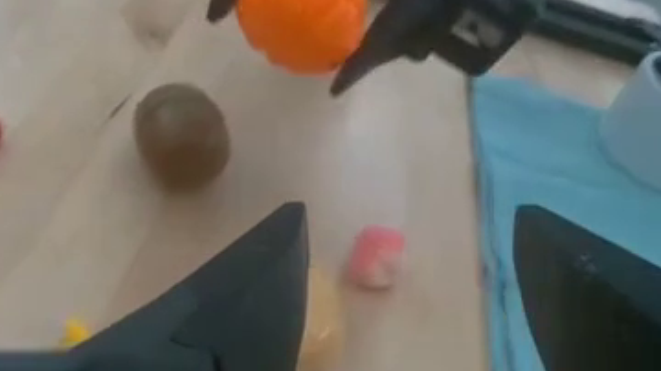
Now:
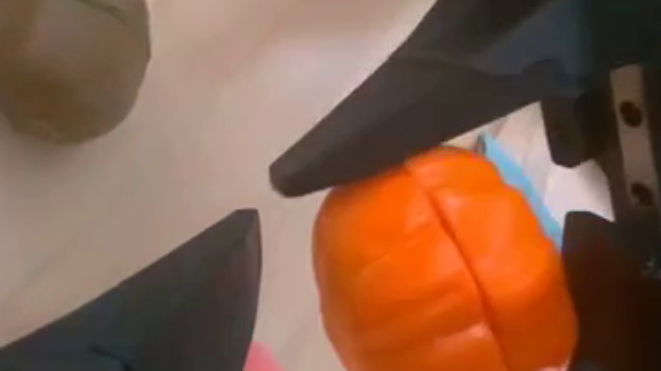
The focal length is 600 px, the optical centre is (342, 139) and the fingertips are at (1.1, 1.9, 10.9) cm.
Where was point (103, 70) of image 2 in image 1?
[205, 125]
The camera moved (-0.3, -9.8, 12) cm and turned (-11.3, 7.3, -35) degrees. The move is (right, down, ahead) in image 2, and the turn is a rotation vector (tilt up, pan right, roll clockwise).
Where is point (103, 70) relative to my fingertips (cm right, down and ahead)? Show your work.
Same point in image 1: (205, 125)
Lens distortion: small
With the camera's turn undone = (205, 125) rotated by (11.3, -7.3, 35) degrees = (192, -98)
Disparity in y = -98 - 70 = -168 px
Pixels from centre = -98 - 139 = -237 px
Depth = (focal length · move down - pixels from centre · move ahead) / disparity = (600 · (-9.8) - (-237) · 12) / (-168) = (-5880 - (-2844)) / (-168) = -3036 / (-168) = 18.1 cm
Right of the camera = (x - centre x) · depth / focal length = (103 - 342) · 18.1 / 600 = -7.2 cm
Down from the camera = (y - centre y) · depth / focal length = (70 - 139) · 18.1 / 600 = -2.1 cm
Offset = (right, down, depth) - fingertips = (-7.2, -2.1, 18.1) - (1.1, 1.9, 10.9) = (-8.3, -4.0, 7.2) cm
Between the fingers? no
